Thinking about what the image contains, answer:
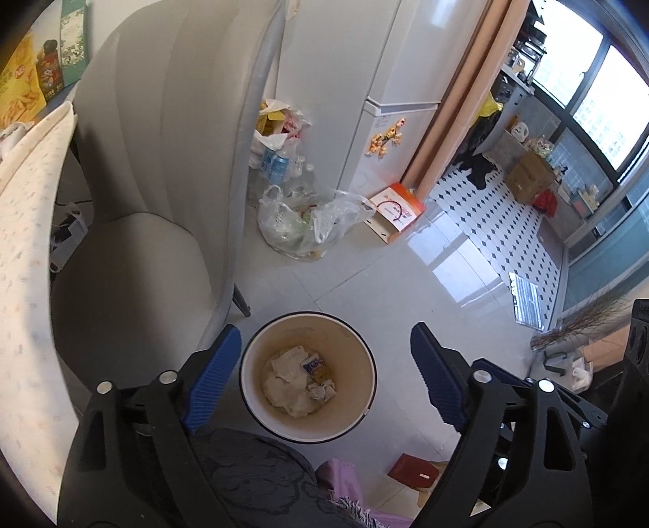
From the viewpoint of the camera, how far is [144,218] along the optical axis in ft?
1.450

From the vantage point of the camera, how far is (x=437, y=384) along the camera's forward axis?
0.078m

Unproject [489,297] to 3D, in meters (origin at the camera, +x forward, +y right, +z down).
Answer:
(1.091, 0.863, 0.193)

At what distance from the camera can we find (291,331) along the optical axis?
0.494 metres

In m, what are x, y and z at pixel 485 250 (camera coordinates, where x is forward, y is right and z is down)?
(1.255, 0.950, -0.055)

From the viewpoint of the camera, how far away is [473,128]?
1080mm

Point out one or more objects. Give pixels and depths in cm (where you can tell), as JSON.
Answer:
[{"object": "grey chair", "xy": [154, 227], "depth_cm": 43.7}, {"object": "round cream bin", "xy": [357, 377], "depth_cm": 46.4}, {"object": "red box", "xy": [413, 473]}, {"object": "white fridge", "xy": [365, 101], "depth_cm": 63.0}]

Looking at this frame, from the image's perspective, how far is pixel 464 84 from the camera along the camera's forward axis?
2.222 feet

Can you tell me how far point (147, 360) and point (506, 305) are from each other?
151.3 centimetres

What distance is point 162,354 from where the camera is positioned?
1.078 feet

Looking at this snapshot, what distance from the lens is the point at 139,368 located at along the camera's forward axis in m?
0.304

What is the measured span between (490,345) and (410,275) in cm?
54.4

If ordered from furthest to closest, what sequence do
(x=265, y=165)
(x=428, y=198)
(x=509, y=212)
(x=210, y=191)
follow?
1. (x=509, y=212)
2. (x=428, y=198)
3. (x=265, y=165)
4. (x=210, y=191)

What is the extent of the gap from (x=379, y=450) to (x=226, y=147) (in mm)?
929

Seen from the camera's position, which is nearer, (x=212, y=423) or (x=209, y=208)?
(x=209, y=208)

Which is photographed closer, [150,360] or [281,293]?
[150,360]

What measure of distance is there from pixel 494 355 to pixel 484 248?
2.103ft

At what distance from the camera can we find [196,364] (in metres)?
0.078
